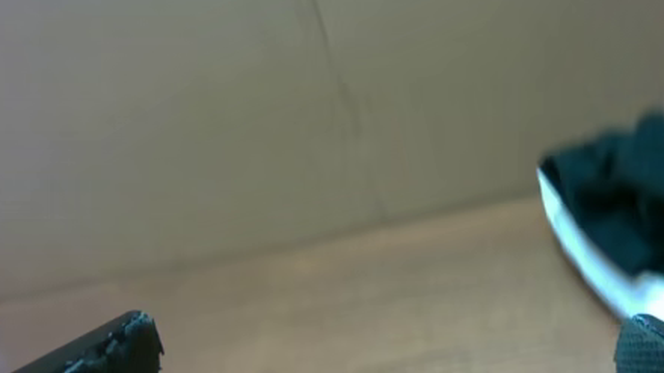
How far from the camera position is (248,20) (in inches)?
22.65

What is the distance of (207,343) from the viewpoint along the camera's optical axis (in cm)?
55.8

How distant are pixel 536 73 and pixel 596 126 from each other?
105 mm

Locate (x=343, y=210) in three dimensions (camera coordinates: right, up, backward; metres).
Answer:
(0.018, -0.033, -0.681)

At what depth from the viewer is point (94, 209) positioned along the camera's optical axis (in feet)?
2.456

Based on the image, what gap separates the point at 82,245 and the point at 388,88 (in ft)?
1.732

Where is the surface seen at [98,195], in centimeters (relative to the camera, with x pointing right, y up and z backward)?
(-32.8, -1.2, -73.5)

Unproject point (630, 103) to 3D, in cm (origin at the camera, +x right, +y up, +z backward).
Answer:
(36.0, 9.9, -54.8)

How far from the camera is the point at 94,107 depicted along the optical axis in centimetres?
66.6

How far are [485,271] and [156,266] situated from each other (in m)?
0.509

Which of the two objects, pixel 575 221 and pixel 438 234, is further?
pixel 438 234

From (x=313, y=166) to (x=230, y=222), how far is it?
0.512 ft

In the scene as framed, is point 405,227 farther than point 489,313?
Yes

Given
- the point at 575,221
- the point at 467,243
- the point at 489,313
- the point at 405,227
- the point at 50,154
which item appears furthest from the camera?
the point at 50,154

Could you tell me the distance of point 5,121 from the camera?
0.701 metres

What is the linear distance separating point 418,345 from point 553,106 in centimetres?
32.9

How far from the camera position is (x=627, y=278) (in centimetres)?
35.1

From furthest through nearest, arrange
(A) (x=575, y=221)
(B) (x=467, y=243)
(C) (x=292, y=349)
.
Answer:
(B) (x=467, y=243) > (C) (x=292, y=349) > (A) (x=575, y=221)

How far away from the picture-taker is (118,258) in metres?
0.789

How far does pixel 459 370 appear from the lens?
1.304ft

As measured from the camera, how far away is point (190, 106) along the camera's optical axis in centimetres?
64.1

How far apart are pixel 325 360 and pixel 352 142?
0.273m

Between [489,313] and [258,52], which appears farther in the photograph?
[258,52]
